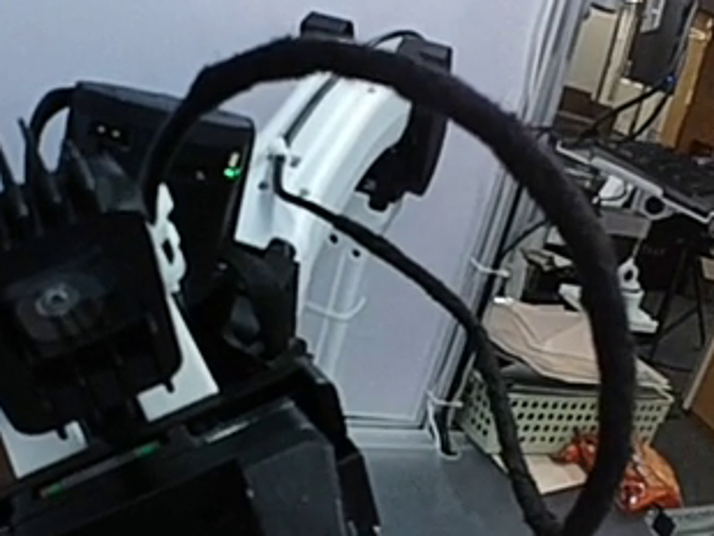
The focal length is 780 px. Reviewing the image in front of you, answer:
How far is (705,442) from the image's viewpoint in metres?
2.736

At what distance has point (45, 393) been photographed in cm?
12.3

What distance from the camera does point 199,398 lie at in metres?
0.174

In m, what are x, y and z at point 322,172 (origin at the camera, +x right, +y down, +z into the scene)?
(-0.016, -0.045, 0.366)

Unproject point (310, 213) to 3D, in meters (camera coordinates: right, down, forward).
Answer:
(-0.021, -0.024, 0.351)

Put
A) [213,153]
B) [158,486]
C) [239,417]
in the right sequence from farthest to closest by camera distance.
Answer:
[213,153]
[239,417]
[158,486]

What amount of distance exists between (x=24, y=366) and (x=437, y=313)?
77.6 centimetres

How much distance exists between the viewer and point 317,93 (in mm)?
400

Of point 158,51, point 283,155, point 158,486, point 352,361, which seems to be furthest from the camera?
point 352,361

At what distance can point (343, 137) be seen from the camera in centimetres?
38.1

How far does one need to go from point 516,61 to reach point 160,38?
366 mm

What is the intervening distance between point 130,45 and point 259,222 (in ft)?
1.339

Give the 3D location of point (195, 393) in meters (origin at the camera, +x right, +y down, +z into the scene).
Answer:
(-0.038, 0.030, 0.179)

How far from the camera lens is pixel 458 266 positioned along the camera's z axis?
33.49 inches

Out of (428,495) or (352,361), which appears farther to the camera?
(352,361)

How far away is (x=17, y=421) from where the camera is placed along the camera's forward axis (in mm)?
124

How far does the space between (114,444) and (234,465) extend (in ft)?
0.104

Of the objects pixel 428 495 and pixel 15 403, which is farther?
pixel 428 495

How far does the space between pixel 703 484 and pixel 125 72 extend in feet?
7.949

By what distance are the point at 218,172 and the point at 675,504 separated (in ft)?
2.705

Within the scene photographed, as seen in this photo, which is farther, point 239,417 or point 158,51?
point 158,51

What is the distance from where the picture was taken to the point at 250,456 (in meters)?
0.152

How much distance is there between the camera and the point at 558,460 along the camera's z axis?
91.1 cm
